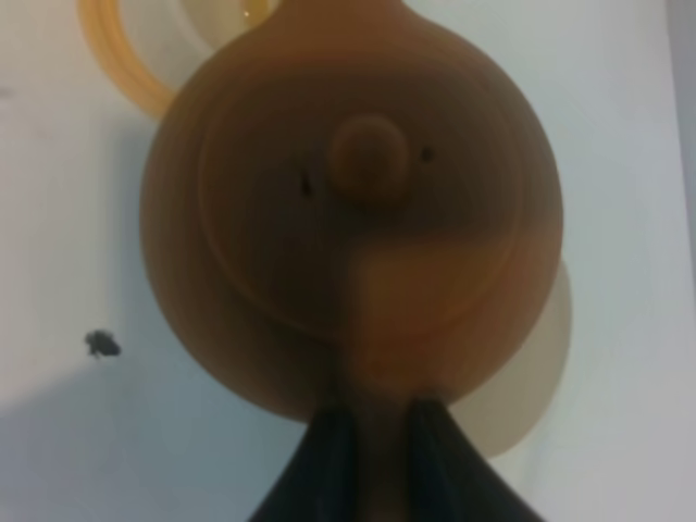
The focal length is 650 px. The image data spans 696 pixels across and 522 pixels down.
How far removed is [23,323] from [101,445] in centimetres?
4.0

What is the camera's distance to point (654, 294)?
35.6 centimetres

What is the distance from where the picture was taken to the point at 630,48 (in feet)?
1.094

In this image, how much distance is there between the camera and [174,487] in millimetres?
195

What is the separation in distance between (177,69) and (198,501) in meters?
0.126

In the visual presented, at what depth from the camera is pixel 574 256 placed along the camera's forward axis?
30.9 cm

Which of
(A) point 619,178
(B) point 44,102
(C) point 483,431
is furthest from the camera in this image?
(A) point 619,178

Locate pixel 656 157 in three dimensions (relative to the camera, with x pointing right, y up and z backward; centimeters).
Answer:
(16.4, 5.7, -34.9)

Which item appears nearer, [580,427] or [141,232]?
[141,232]

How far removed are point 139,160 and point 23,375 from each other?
0.063m

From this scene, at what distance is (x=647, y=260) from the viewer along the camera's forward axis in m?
0.351

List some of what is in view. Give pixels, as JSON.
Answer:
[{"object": "brown teapot", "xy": [359, 216]}]

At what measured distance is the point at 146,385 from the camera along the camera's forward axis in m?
0.187

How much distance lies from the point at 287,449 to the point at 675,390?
261 mm

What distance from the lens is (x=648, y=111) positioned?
1.125 feet

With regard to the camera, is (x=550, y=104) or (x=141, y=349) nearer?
(x=141, y=349)

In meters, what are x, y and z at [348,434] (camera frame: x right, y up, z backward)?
(0.000, -0.026, -0.103)

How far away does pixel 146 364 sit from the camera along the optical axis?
0.186 meters
